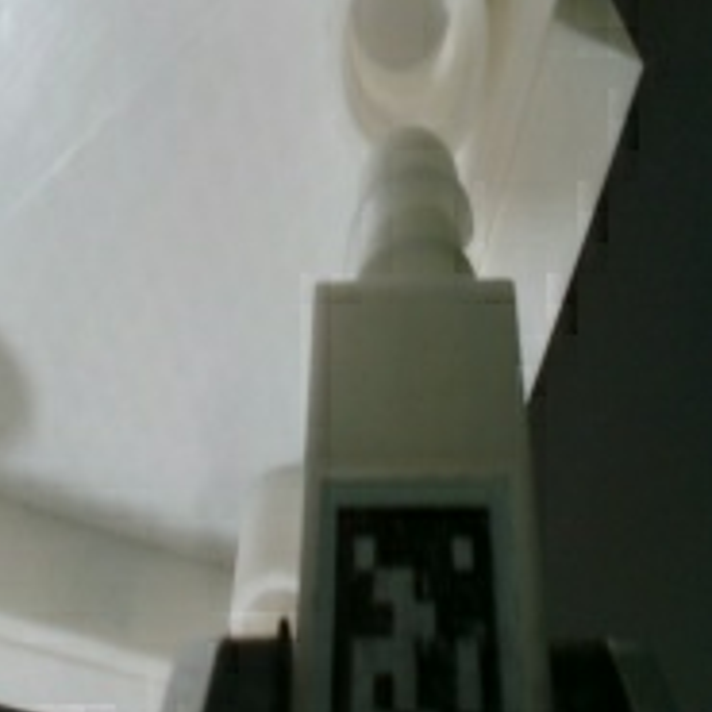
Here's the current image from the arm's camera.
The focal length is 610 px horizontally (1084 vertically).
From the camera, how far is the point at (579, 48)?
Its depth is about 12.3 centimeters.
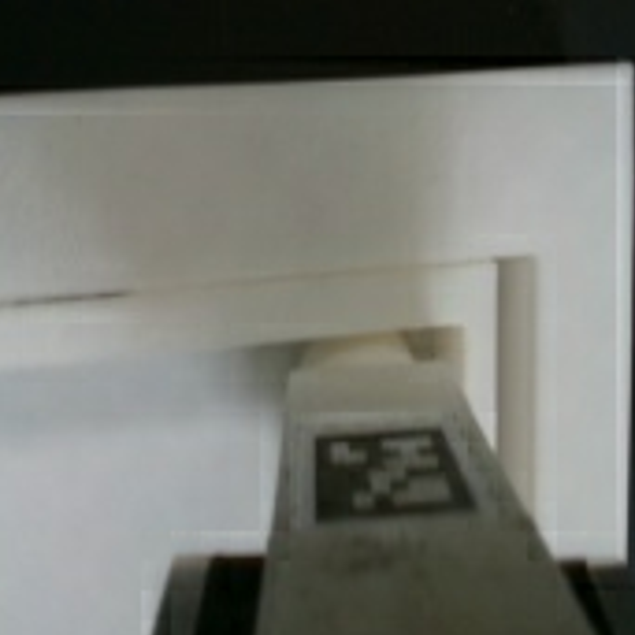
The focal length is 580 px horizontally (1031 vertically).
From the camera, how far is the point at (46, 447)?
Its depth is about 13.6 centimeters.
